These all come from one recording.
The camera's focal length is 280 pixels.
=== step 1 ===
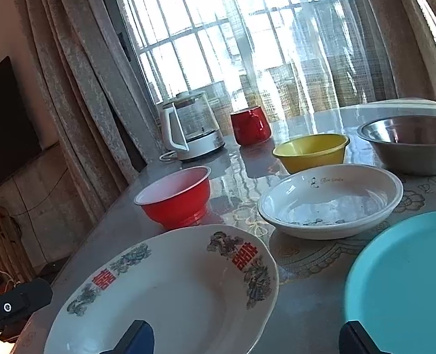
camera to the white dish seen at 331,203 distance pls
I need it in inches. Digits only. 11.5
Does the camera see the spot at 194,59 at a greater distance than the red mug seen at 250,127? yes
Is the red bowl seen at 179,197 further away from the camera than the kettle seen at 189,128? no
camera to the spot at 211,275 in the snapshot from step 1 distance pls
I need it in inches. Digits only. 8.6
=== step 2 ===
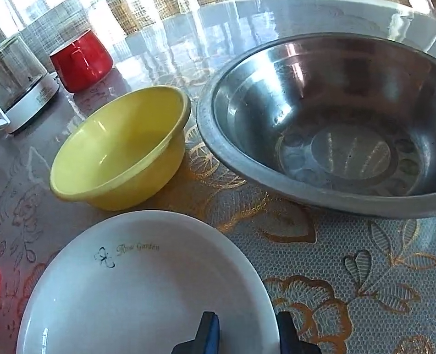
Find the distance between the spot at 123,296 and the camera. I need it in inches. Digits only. 5.5
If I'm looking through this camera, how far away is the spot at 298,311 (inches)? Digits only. 4.6
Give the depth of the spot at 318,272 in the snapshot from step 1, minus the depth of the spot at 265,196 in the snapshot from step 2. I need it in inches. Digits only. 1.5
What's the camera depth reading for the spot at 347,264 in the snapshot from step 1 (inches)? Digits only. 7.9
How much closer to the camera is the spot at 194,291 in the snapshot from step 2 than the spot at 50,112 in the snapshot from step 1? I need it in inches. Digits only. 39.1
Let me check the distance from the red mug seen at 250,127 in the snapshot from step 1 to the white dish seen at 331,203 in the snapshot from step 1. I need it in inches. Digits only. 15.6
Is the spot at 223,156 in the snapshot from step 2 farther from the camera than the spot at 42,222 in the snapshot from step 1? no
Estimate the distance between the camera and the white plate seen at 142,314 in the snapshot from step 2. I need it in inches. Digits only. 5.2
